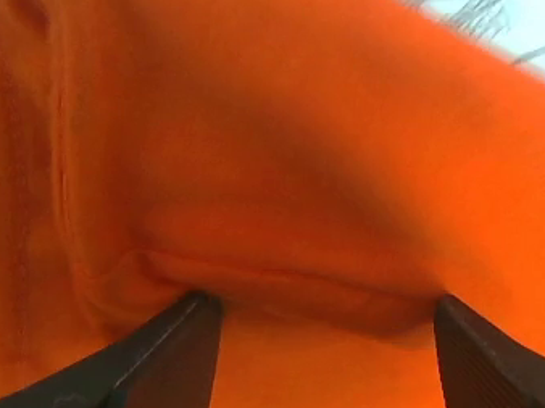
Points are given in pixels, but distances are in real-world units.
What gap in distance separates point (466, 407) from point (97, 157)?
87 millimetres

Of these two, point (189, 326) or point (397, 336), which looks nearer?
point (189, 326)

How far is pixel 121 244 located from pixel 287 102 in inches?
1.90

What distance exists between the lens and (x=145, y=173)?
0.14 m

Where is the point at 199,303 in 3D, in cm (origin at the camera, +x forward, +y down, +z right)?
(13.6, 2.1, -1.5)

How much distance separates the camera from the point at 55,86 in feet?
0.42

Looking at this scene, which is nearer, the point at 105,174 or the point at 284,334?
the point at 105,174

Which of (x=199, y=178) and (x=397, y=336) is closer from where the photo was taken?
(x=199, y=178)

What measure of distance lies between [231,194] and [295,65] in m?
0.03

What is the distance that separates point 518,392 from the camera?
8.3 centimetres

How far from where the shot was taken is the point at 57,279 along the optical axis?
14.8 cm

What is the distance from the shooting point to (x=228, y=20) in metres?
0.12

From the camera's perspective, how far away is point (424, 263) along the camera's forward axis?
0.15m

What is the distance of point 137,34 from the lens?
124 millimetres

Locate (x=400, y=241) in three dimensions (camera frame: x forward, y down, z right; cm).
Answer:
(14.5, 0.9, 3.0)

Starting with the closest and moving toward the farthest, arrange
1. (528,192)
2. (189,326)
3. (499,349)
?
(499,349) → (189,326) → (528,192)

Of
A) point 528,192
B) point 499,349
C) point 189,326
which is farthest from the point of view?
point 528,192

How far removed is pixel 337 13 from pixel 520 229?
6.8 cm

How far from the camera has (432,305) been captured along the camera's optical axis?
15.5 cm

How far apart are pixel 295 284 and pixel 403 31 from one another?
0.06 meters

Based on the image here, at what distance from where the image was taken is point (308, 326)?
0.16 m

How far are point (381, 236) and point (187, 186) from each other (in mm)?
45

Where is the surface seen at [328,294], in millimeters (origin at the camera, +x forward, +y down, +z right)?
(152, 22, 14)
